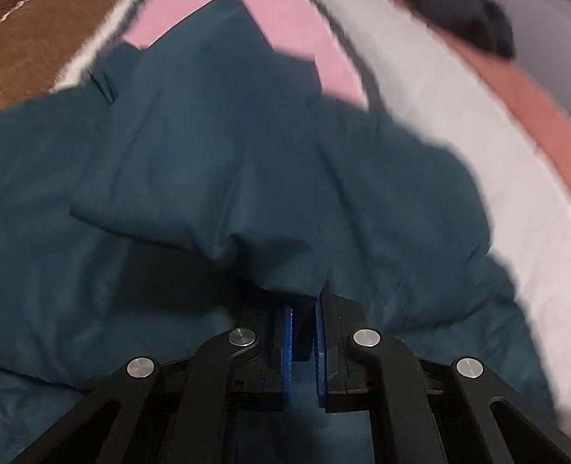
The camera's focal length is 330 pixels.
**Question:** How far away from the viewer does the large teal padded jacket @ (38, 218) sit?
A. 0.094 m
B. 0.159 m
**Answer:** B. 0.159 m

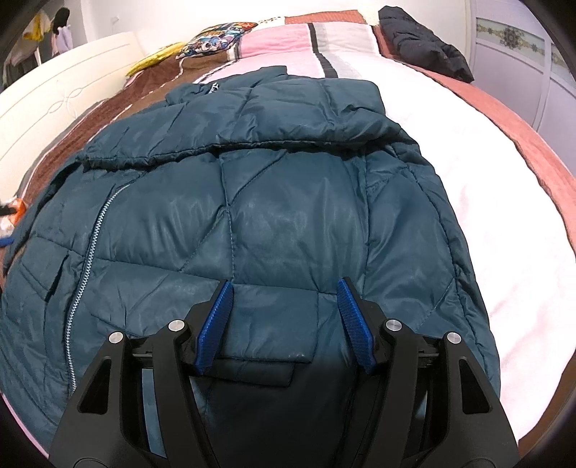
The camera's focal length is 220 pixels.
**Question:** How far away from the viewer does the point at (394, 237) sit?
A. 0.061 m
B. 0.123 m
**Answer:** B. 0.123 m

